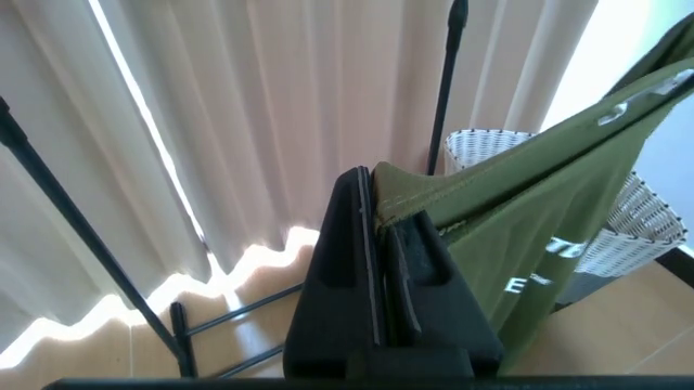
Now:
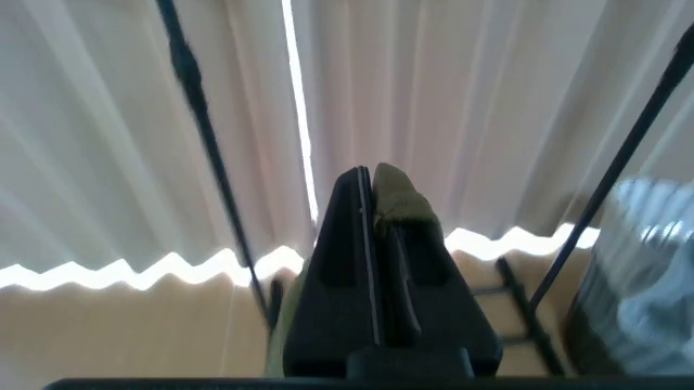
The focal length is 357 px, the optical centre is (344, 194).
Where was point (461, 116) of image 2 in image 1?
[311, 102]
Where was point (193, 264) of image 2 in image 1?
[71, 323]
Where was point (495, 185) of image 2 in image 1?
[360, 158]
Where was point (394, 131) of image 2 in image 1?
[253, 128]
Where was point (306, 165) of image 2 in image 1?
[173, 180]
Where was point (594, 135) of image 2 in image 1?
[426, 98]
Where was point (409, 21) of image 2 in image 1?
[236, 21]
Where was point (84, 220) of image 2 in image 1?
out of view
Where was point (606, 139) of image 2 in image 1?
[436, 99]
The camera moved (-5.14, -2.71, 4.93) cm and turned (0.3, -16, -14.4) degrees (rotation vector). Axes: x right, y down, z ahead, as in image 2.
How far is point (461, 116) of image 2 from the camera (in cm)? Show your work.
In image 1: (311, 102)
Lens distortion: small
Corrected for the turn = (311, 102) rotated by (-0.3, 16, 14.4) degrees = (435, 109)
Disparity in x = 435 - 461 = -26 px
Pixels from centre = 435 - 344 = 91 px
Depth = (focal length * move right - pixels from centre * move ahead) / disparity = (357 * (-5.14) - 91 * 4.93) / (-26) = (-1834.98 - 448.63) / (-26) = -2283.61 / (-26) = 87.8 cm
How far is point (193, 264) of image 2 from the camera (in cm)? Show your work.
In image 1: (71, 323)
Lens distortion: small
Corrected for the turn = (71, 323) rotated by (-0.3, 16, 14.4) degrees = (184, 255)
Disparity in x = 184 - 193 = -9 px, too small to triangulate
Depth ~ 120.0 cm
